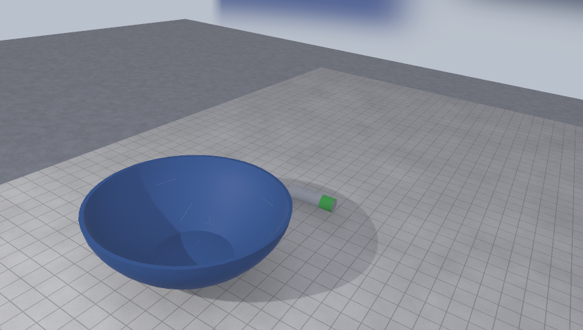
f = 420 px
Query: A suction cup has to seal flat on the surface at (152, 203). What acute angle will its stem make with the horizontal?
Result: about 43°
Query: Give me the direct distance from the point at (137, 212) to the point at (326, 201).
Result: about 17.9cm
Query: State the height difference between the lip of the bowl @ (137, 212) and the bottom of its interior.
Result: about 5.4cm
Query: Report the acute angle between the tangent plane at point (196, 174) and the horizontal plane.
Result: about 61°
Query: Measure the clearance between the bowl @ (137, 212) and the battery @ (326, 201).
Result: about 6.4cm
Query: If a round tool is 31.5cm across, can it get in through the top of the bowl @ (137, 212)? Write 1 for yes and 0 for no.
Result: 0
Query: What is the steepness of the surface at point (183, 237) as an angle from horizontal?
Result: about 0°
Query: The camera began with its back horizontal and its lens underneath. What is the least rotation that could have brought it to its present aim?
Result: about 63°
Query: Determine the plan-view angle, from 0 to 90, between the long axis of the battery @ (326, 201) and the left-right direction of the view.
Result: about 30°
